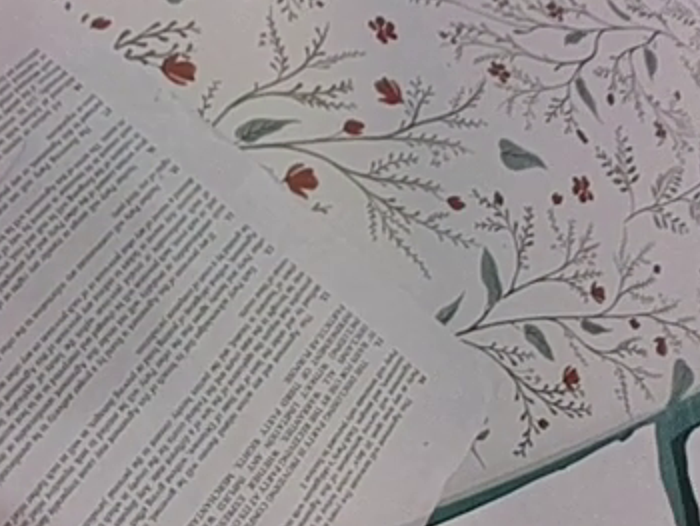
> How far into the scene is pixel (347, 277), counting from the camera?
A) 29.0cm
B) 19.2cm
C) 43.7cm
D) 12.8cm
A) 29.0cm
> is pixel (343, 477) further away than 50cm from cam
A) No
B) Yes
A) No
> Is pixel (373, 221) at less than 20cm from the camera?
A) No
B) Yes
A) No
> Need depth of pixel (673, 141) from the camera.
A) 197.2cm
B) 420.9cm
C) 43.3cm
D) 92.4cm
C) 43.3cm
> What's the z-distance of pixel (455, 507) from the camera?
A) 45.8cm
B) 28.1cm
B) 28.1cm
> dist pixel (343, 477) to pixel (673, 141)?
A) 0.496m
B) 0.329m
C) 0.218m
B) 0.329m
